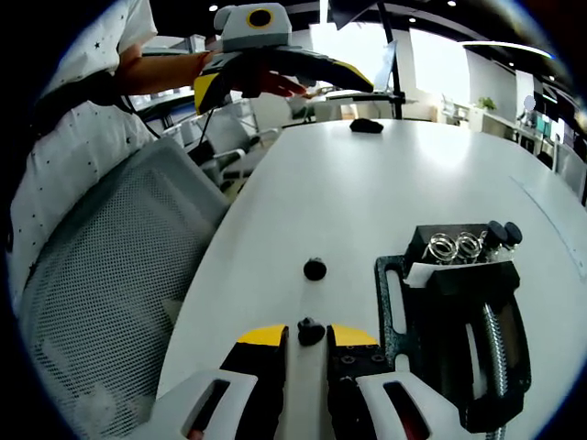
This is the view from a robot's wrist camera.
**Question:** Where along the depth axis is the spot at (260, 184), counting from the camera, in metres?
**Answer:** 0.306 metres

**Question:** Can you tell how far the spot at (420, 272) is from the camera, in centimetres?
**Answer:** 10.0 centimetres

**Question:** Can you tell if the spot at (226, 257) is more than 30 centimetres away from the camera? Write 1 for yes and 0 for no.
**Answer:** 0

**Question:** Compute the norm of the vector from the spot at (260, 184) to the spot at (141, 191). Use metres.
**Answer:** 0.187 metres

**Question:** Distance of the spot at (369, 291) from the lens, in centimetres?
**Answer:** 14.0 centimetres

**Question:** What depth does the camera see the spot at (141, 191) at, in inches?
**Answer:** 7.3 inches

